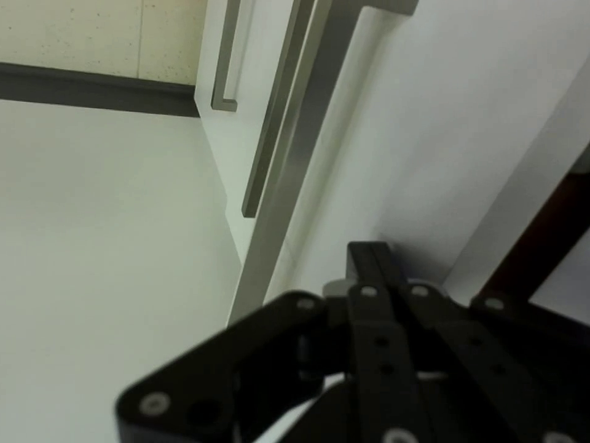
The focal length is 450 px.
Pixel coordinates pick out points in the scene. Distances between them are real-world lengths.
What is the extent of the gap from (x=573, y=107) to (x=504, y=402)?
0.263ft

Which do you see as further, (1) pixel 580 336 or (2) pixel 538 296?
(2) pixel 538 296

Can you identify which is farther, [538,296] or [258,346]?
[538,296]

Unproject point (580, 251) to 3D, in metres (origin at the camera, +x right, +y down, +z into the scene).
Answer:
(0.092, 0.010, 0.148)

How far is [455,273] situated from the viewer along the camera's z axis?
0.497 feet

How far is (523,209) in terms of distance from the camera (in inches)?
5.31

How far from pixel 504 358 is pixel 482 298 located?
3.2 cm

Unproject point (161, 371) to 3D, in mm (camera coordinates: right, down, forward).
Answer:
(-28, 31, 94)

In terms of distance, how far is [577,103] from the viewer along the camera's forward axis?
0.386 ft

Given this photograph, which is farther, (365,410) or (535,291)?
(535,291)

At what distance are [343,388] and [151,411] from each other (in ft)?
0.124

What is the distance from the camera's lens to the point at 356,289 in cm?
12.9

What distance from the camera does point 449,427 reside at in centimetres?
8.3

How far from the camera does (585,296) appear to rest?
0.147 meters

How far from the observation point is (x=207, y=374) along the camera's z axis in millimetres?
93

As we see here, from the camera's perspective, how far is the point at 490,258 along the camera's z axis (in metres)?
0.146

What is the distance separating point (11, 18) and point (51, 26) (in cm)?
5.0

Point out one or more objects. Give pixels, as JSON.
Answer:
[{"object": "drawer", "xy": [442, 141]}]
